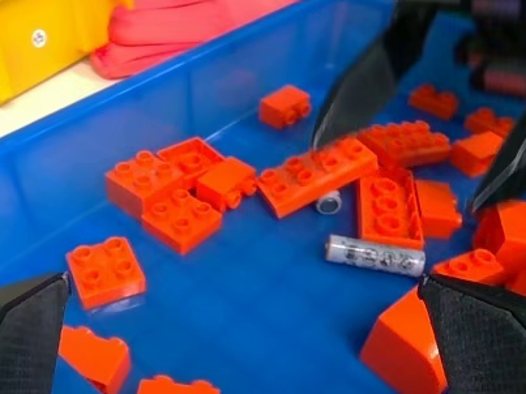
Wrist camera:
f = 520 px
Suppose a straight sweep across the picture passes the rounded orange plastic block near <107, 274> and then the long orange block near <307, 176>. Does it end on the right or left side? right
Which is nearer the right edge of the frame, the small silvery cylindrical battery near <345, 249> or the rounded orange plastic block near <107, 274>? the small silvery cylindrical battery
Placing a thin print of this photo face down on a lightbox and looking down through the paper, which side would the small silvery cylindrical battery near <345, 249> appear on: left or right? left
